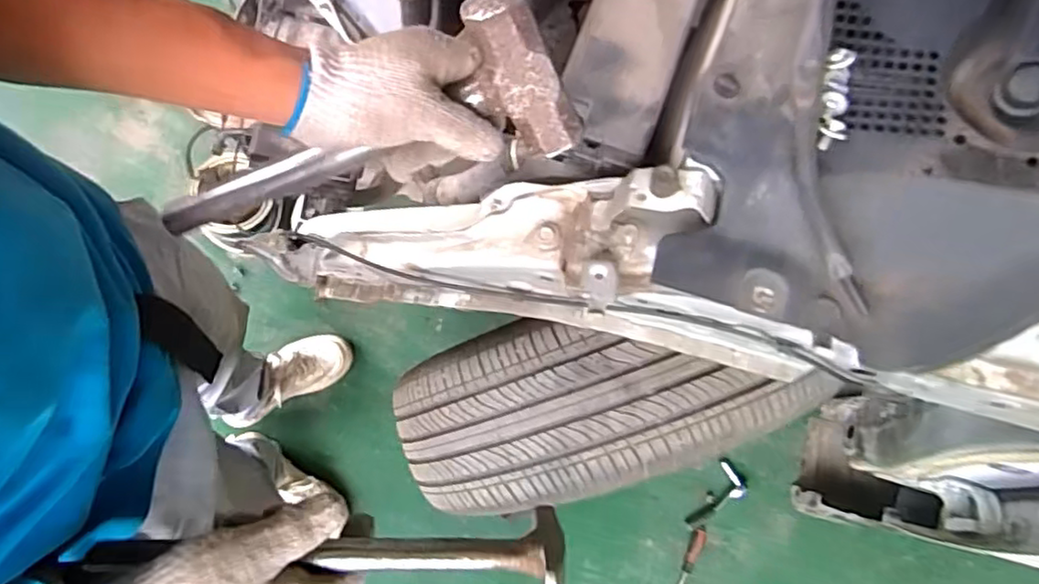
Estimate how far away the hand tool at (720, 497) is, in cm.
129.6
